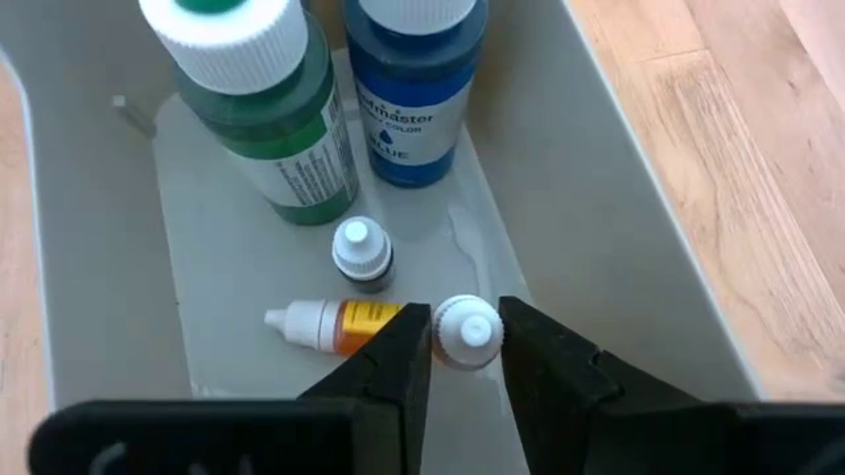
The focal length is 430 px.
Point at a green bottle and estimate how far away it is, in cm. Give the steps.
Location: (262, 106)
Edge pixels: (206, 124), (331, 68)
Span in the image = √((331 - 206)² + (124 - 68)²) = 137 px
True span ≈ 3.0 cm
Distance from the camera = focal length × true span / span in the image = 430 × 3.0 / 137 = 9.4 cm
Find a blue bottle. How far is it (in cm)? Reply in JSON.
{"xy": [412, 79], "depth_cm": 10.0}
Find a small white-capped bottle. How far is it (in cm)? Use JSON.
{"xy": [466, 330], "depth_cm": 9.2}
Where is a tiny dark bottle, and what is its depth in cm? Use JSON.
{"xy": [361, 251], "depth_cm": 11.9}
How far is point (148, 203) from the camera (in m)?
0.157
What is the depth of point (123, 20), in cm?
14.0
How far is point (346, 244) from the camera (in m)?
0.118
